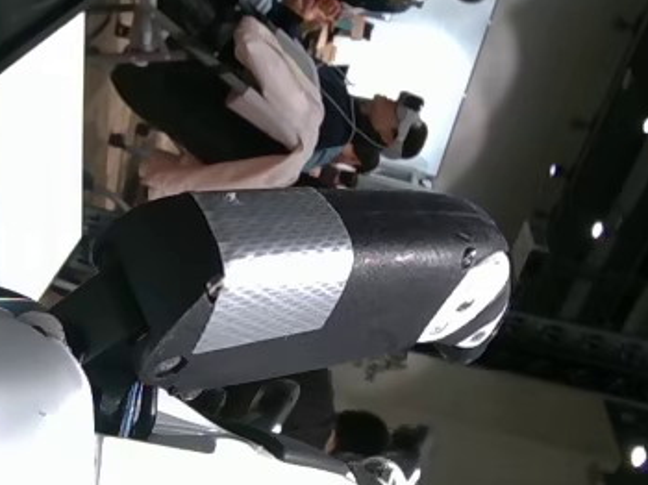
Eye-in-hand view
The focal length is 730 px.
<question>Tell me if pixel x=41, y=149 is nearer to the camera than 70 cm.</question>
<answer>Yes</answer>
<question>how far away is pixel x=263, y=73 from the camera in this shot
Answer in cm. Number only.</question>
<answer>166</answer>
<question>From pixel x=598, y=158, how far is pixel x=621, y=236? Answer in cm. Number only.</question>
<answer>58</answer>
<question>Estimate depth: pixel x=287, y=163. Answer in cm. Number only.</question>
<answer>169</answer>
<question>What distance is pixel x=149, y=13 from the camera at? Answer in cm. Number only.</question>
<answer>153</answer>
